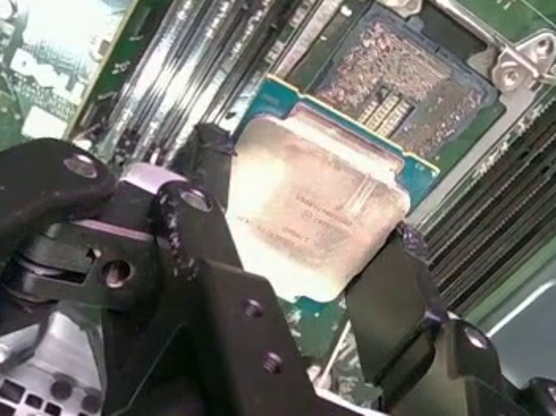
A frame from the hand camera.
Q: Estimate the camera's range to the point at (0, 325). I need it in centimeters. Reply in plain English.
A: 9.2 cm.
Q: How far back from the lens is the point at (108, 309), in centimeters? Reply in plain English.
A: The point at (108, 309) sits about 10.4 cm away.
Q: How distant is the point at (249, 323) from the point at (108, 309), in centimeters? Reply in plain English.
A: It's about 3.4 cm.
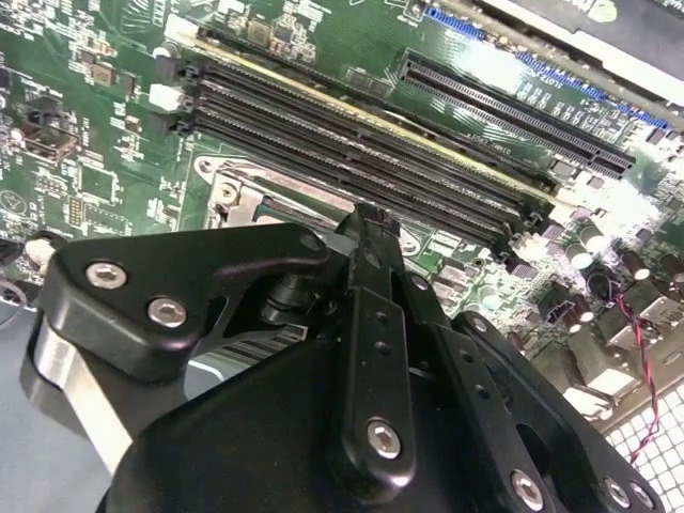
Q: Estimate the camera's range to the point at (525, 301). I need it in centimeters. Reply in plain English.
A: 20.0 cm.
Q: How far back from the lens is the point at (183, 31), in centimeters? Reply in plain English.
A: The point at (183, 31) sits about 13.0 cm away.
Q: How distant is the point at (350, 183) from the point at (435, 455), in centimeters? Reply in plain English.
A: It's about 11.9 cm.
